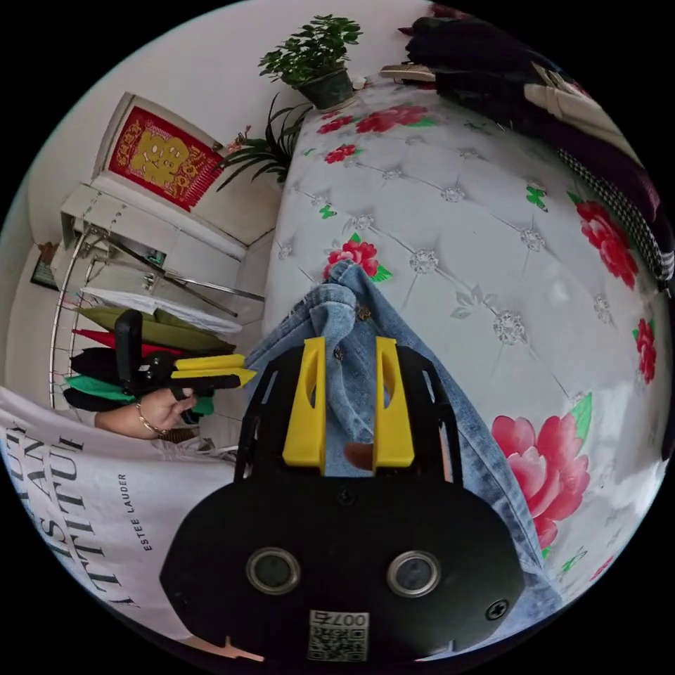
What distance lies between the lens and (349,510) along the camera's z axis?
40mm

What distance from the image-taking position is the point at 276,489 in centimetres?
4.5
